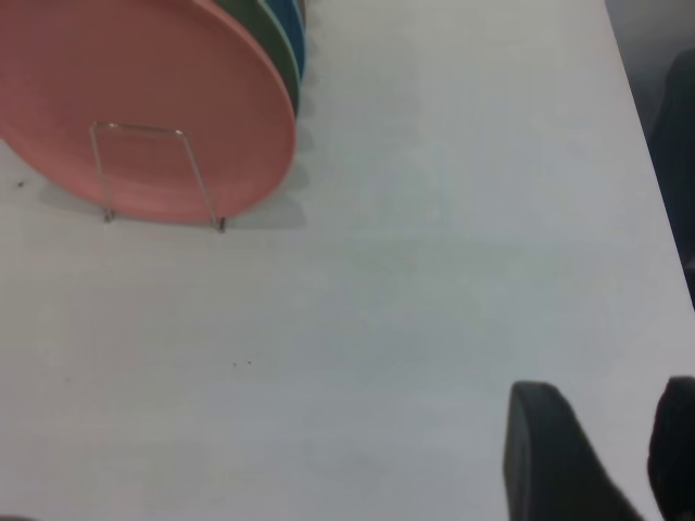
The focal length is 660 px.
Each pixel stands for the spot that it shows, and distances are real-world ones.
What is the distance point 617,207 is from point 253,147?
0.302 m

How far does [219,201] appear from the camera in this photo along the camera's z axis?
49.5cm

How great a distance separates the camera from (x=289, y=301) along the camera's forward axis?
18.83 inches

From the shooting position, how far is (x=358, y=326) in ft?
1.549

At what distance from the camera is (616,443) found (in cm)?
44.2

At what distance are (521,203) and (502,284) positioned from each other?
0.268 ft

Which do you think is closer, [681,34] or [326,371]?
[326,371]

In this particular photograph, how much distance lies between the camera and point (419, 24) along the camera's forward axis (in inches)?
25.33

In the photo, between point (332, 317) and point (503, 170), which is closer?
point (332, 317)

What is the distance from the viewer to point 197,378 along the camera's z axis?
44.4 centimetres

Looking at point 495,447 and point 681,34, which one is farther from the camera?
point 681,34

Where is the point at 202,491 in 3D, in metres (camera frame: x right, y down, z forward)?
(-0.085, 0.138, 0.407)

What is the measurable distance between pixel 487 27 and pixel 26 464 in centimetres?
54.2

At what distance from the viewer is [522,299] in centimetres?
49.4

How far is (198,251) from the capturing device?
0.494 m

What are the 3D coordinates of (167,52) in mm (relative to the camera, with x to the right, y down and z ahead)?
(-106, -130, 404)

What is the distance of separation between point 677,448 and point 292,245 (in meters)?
0.399

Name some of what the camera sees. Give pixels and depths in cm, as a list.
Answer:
- plate [142, 98]: 43.5 cm
